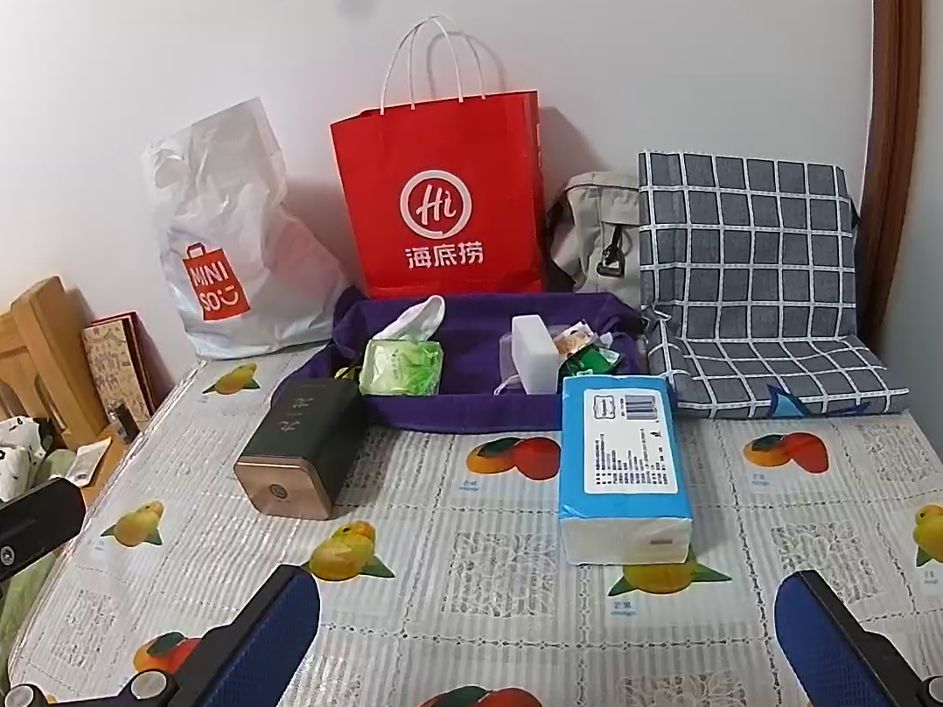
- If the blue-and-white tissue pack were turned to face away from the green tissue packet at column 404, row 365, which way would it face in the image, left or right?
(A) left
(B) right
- B
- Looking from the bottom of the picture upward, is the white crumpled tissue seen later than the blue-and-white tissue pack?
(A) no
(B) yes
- B
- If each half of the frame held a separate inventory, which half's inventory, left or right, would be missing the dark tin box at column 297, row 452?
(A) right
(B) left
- A
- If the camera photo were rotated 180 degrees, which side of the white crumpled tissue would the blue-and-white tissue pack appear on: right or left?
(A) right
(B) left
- B
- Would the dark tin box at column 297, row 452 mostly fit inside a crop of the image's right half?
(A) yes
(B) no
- B
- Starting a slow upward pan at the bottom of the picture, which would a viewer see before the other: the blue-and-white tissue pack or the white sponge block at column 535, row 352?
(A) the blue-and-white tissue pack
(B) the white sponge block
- A
